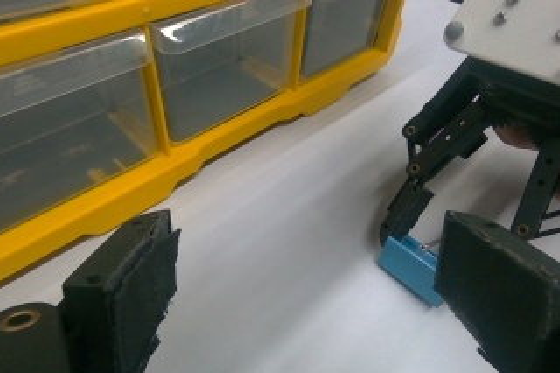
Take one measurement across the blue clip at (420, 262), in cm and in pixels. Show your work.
Actual size ≈ 2.3 cm
Opposite edges: (405, 284), (430, 250)
Size in the image = sqrt((430 - 405)^2 + (284 - 250)^2) = 42 px
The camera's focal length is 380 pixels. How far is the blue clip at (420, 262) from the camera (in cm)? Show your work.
Distance from the camera = focal length * actual size / size in the image = 380 * 2.3 / 42 = 20.8 cm
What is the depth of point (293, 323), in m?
0.198
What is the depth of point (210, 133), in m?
0.262
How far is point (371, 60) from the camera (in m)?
0.353
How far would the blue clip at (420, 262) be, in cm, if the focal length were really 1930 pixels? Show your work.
Distance from the camera = focal length * actual size / size in the image = 1930 * 2.3 / 42 = 105.7 cm
